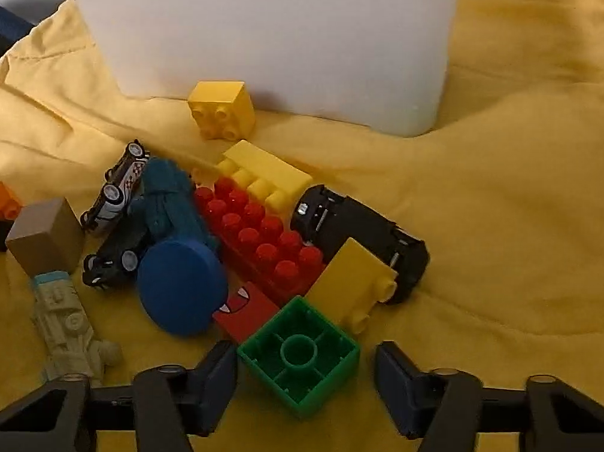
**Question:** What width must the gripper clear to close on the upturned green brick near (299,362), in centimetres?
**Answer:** 3 centimetres

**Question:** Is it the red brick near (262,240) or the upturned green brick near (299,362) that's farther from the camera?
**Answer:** the red brick

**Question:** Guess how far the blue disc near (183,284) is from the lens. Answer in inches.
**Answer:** 7 inches

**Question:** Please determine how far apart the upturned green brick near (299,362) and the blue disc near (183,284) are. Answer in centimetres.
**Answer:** 5 centimetres

